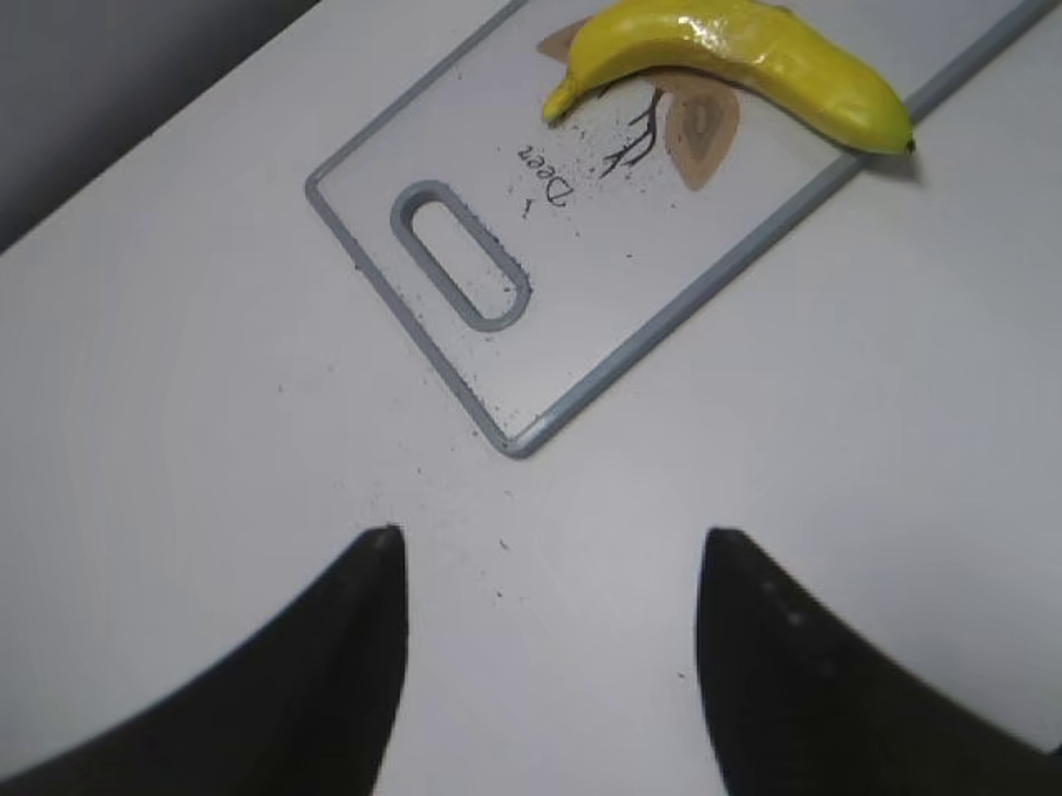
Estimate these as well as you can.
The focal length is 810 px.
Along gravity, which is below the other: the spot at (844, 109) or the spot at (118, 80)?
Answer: the spot at (118, 80)
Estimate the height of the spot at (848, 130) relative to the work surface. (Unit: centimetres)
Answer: 3.0cm
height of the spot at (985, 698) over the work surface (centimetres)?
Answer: 0.0cm
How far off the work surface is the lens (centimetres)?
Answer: 37.1cm
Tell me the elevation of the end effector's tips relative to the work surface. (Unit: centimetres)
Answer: 25.2cm
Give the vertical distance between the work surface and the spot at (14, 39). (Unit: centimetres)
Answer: 7.8cm
